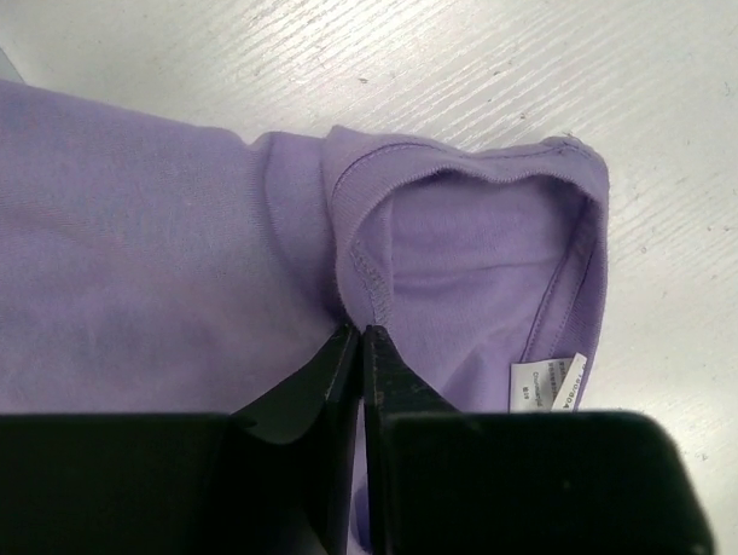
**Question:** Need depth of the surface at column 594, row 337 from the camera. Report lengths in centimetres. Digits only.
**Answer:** 17.4

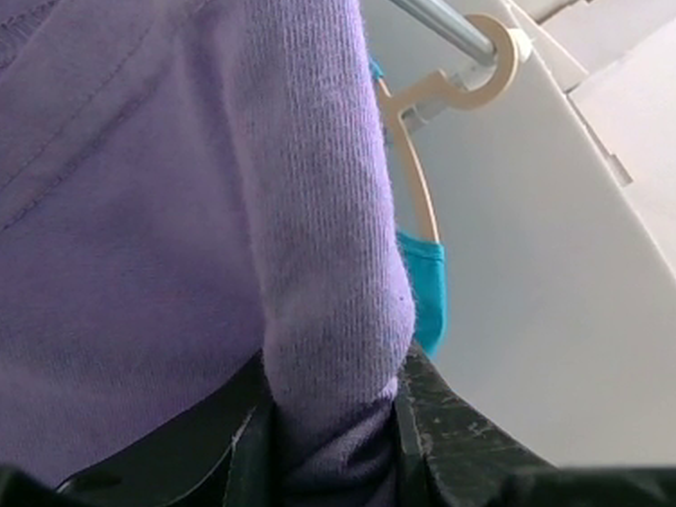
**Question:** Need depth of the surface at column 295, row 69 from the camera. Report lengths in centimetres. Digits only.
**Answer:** 9.8

